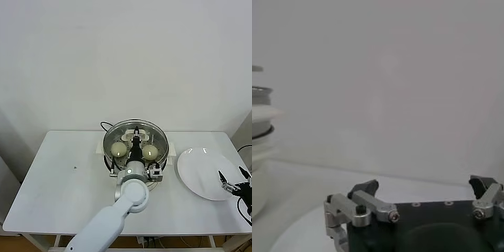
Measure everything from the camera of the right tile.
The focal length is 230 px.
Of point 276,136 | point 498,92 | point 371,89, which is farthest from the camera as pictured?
point 276,136

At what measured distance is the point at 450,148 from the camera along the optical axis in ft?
1.957

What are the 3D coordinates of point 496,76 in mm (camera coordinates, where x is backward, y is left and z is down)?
(-536, -301, -127)

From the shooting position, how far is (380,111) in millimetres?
628

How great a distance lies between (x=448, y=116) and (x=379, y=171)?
0.255 m

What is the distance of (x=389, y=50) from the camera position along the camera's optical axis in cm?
59.3

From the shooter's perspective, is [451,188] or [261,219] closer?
[261,219]

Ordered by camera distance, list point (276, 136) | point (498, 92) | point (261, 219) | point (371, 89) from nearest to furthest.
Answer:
point (261, 219), point (498, 92), point (371, 89), point (276, 136)

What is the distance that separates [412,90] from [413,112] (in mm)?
59

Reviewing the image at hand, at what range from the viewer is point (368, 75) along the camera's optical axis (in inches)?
24.38

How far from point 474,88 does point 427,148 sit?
0.201 meters

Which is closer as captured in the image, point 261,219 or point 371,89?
point 261,219

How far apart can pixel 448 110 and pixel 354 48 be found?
29.8 centimetres

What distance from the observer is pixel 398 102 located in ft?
2.002

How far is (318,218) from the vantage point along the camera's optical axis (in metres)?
0.395

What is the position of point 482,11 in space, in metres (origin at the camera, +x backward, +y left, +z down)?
(-0.519, -0.254, -0.280)

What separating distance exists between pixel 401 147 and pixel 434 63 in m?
0.244

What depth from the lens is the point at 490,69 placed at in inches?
21.13

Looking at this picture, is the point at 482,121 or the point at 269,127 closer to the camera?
the point at 269,127

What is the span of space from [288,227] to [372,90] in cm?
37.1

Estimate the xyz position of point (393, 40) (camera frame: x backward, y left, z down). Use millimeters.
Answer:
(-586, -41, -220)

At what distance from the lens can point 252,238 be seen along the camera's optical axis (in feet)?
1.217

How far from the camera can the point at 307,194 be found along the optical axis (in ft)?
1.719
